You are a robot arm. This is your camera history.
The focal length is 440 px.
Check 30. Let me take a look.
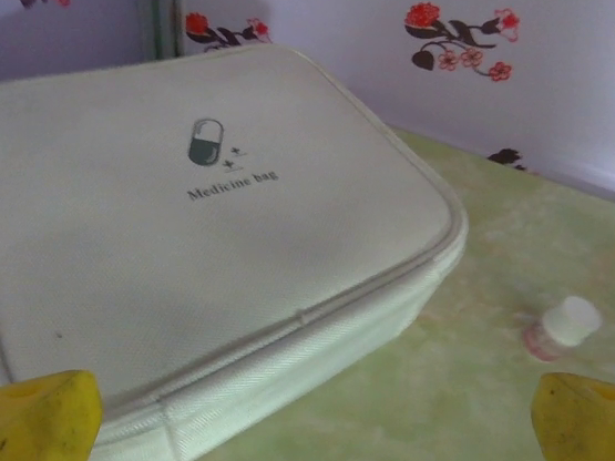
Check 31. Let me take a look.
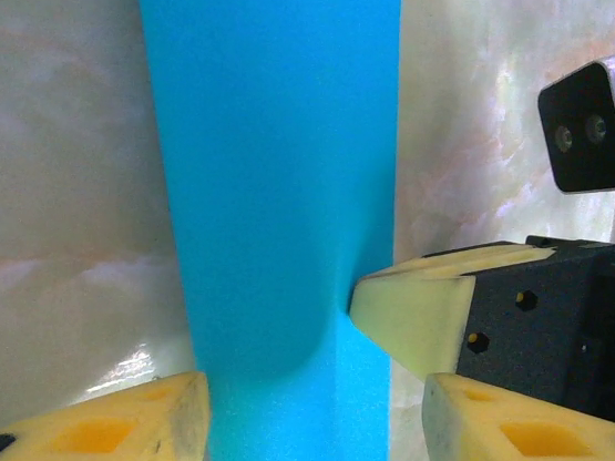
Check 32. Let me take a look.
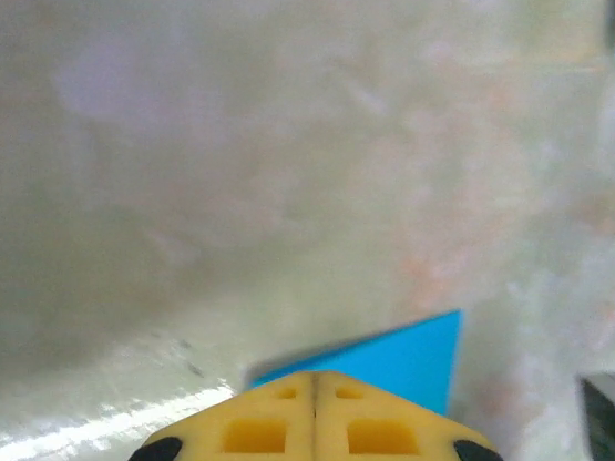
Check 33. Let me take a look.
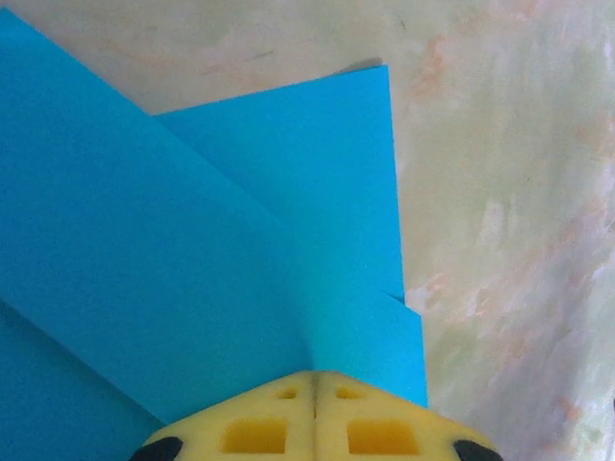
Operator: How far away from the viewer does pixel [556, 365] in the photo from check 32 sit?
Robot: 256 mm
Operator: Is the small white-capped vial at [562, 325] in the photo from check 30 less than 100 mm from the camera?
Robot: no
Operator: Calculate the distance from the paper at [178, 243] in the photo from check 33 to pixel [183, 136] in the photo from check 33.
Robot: 16 mm
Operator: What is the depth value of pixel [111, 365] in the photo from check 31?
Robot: 100 mm
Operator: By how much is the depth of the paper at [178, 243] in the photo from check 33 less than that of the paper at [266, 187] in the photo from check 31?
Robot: 49 mm
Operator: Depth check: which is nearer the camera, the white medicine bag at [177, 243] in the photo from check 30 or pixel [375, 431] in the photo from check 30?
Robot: the white medicine bag at [177, 243] in the photo from check 30
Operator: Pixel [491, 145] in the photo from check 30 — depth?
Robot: 478 mm
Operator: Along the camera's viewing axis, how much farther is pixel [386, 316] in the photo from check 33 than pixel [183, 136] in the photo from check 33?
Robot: 38 mm
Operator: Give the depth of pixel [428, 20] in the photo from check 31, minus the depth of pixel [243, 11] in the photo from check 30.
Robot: -314 mm
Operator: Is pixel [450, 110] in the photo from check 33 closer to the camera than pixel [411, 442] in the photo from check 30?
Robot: yes
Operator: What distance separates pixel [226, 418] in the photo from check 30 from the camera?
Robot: 209 mm
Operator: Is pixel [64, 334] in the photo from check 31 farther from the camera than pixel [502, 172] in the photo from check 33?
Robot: no
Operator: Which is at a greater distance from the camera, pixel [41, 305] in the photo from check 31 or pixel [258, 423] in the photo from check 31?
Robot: pixel [258, 423] in the photo from check 31
